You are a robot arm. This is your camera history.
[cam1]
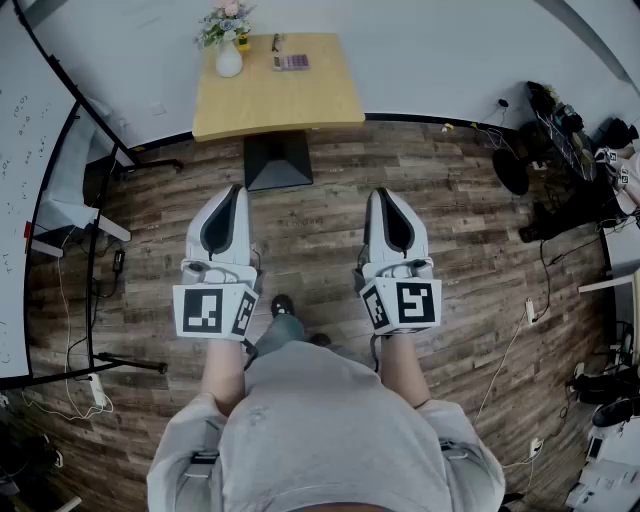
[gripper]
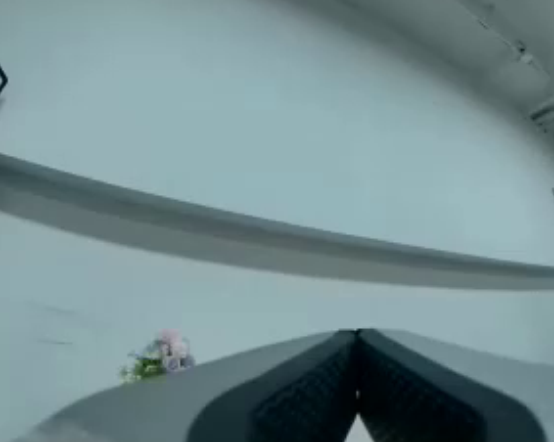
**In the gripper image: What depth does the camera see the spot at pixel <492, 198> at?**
1.45 metres.

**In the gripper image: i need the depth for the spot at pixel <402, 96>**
1.44 metres.

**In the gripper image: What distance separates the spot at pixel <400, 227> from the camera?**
1.18 metres.

